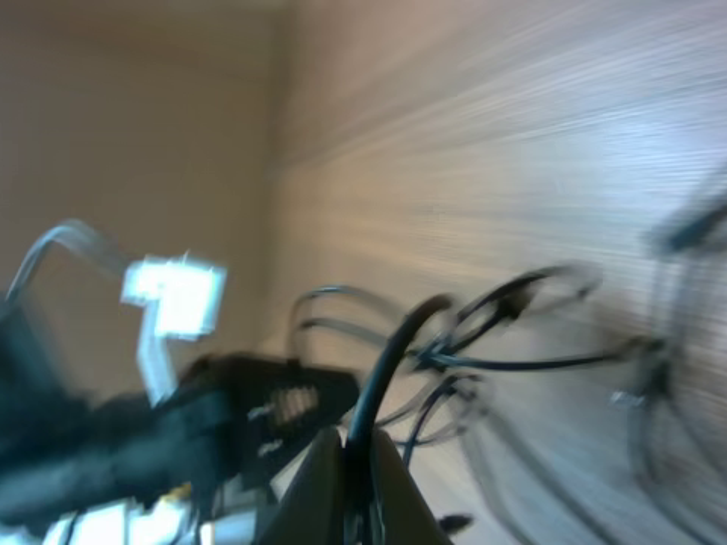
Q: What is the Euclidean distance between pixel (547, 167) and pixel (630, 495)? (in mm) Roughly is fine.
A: The actual distance between pixel (547, 167) and pixel (630, 495) is close to 185 mm.
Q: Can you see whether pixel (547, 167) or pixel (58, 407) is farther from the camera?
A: Seen from the camera, of pixel (547, 167) and pixel (58, 407) the further one is pixel (547, 167).
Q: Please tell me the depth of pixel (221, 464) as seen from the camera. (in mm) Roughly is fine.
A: The range from the camera to pixel (221, 464) is 242 mm.
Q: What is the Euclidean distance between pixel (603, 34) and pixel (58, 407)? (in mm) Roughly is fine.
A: Pixel (603, 34) and pixel (58, 407) sit about 348 mm from each other.
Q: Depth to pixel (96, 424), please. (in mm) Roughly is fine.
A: The depth at pixel (96, 424) is 246 mm.
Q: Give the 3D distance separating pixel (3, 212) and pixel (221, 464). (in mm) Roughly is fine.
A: Straight-line distance, pixel (3, 212) to pixel (221, 464): 725 mm.
